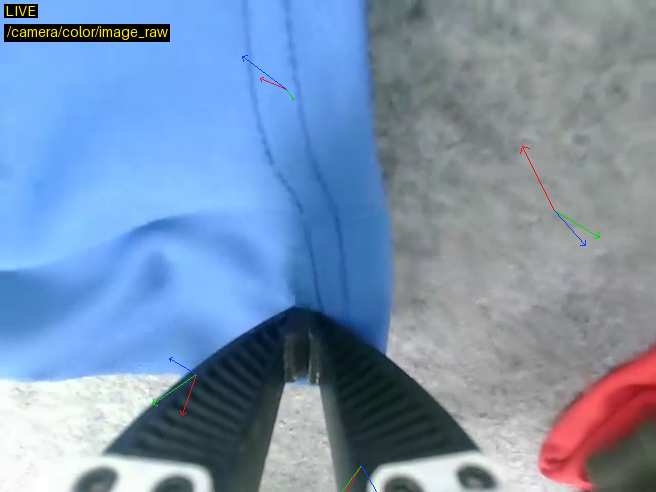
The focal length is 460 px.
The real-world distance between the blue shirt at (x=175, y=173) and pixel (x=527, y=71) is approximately 7.4 cm.
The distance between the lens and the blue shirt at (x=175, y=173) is 10.2 cm.
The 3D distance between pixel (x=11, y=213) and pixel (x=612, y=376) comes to 16.8 cm.
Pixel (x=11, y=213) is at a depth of 11.1 cm.
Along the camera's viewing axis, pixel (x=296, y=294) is 12.3 cm out.
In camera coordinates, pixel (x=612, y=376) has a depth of 13.8 cm.
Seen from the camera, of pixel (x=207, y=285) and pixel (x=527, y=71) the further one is pixel (x=207, y=285).
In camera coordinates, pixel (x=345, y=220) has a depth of 10.6 cm.
